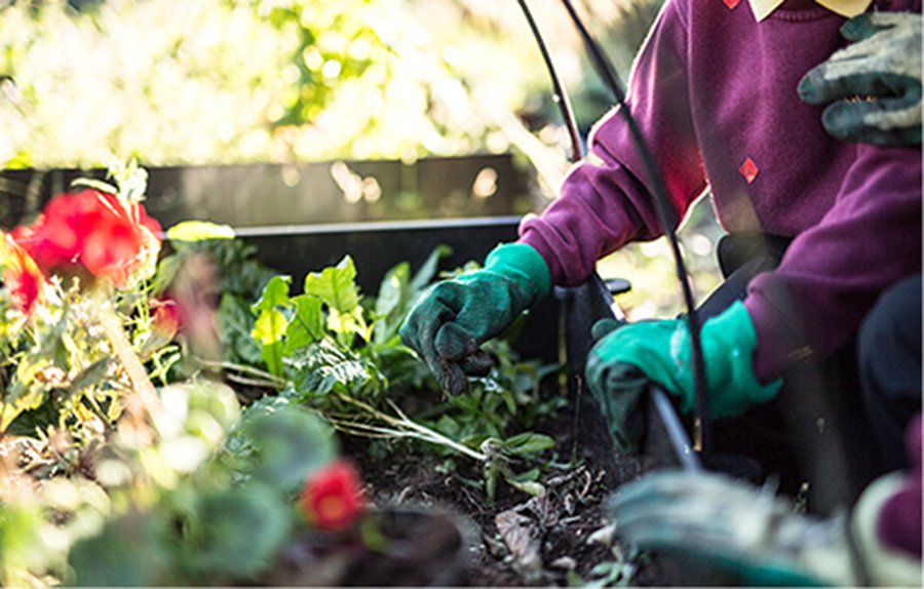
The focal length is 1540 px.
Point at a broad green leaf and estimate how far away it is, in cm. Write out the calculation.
Location: (238, 532)
Endpoints: (193, 568), (282, 497)
Size in pixels = sqrt((282 - 193)^2 + (568 - 497)^2) = 114 px
Actual size: about 6.5 cm
Depth = focal length * actual size / size in pixels = 1540 * 6.5 / 114 = 87.8 cm
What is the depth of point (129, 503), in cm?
87.5
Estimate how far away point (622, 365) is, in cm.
105.2
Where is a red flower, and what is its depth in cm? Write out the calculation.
Location: (91, 237)
Endpoints: (13, 234), (159, 239)
Size in pixels = sqrt((159 - 13)^2 + (239 - 234)^2) = 146 px
Actual size: about 10.6 cm
Depth = focal length * actual size / size in pixels = 1540 * 10.6 / 146 = 111.8 cm
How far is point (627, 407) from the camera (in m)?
1.05
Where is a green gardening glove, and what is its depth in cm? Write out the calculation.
Location: (676, 364)
Endpoints: (587, 362), (778, 381)
Size in pixels = sqrt((778 - 587)^2 + (381 - 362)^2) = 192 px
Actual size: about 13.1 cm
Depth = focal length * actual size / size in pixels = 1540 * 13.1 / 192 = 105.1 cm
